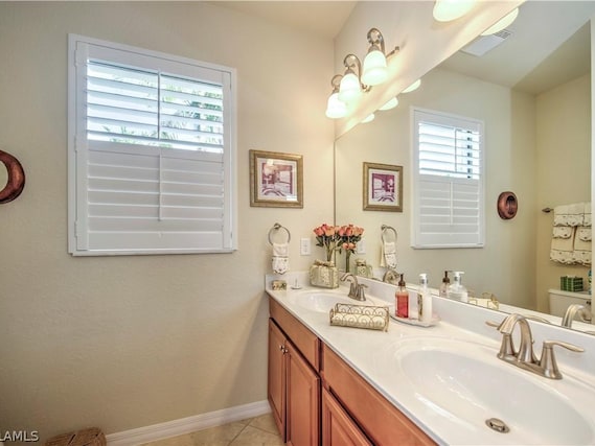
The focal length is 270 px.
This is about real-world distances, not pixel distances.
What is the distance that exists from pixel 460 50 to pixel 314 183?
114 cm

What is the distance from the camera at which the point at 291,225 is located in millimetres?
1933

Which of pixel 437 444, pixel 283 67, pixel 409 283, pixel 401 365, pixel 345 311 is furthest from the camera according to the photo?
pixel 283 67

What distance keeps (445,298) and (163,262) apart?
154 cm

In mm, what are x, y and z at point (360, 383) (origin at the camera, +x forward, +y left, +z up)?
(794, -186, -478)

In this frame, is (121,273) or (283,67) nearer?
(121,273)

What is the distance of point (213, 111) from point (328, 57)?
39.9 inches

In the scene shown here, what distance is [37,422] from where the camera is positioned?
56.1 inches

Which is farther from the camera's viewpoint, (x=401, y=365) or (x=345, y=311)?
(x=345, y=311)

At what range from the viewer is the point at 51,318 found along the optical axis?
145 cm

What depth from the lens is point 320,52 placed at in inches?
80.6

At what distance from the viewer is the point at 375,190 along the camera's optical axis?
1696 millimetres

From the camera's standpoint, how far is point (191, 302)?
1691 mm

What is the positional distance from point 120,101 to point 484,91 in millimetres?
1849

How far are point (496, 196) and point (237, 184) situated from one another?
55.0 inches

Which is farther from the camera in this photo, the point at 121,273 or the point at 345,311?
the point at 121,273

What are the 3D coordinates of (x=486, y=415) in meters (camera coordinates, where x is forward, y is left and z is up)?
(0.73, -0.52, -0.53)

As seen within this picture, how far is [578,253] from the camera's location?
0.78 m

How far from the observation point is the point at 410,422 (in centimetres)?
60

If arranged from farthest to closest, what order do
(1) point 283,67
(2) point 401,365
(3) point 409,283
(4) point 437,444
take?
1. (1) point 283,67
2. (3) point 409,283
3. (2) point 401,365
4. (4) point 437,444

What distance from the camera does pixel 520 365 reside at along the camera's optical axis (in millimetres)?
762

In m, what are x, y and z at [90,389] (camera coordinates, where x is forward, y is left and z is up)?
(1.51, 1.16, -0.93)

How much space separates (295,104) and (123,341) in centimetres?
189
